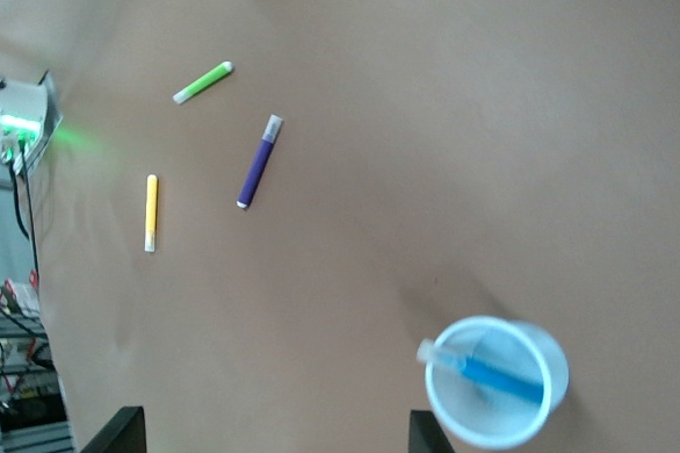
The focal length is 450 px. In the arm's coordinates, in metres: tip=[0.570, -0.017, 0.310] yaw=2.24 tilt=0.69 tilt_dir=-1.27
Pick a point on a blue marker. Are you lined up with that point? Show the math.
Blue marker: pixel (499, 375)
Going straight down, the gripper lands at: (502, 349)
Offset right in the image ~ 0.010 m
Offset up in the image ~ -0.016 m
Image right, in the arm's axes = (cos(yaw), sin(yaw)) = (cos(2.24), sin(2.24)) = (-0.620, 0.784)
Image up, in the arm's axes = (-sin(yaw), cos(yaw)) = (-0.784, -0.620)
Move = offset right * image right + offset up * image up = 0.010 * (-0.620, 0.784) + (-0.016) * (-0.784, -0.620) = (0.006, 0.018) m
Goal = tip + move = (0.570, -0.017) + (0.006, 0.018) = (0.576, 0.001) m
Length of the move = sqrt(0.006**2 + 0.018**2) = 0.019 m
Lined up (within 0.02 m)? 0.019 < 0.02, so yes
